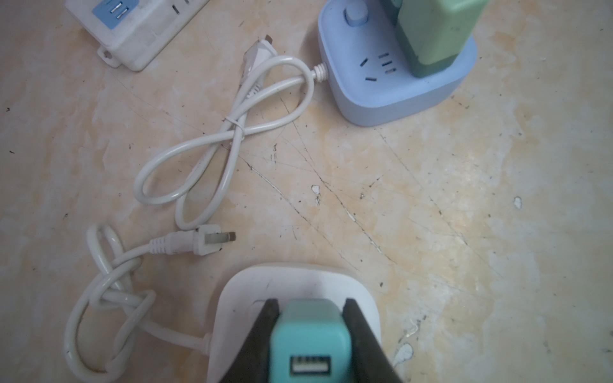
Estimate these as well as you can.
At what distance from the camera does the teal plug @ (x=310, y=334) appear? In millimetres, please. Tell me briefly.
Approximately 66 millimetres.

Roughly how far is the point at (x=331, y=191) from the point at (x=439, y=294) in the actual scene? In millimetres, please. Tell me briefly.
Just about 98 millimetres.

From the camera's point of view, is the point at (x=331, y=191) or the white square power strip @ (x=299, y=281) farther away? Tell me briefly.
The point at (x=331, y=191) is further.

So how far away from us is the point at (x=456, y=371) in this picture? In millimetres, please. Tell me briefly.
Depth: 135 millimetres.

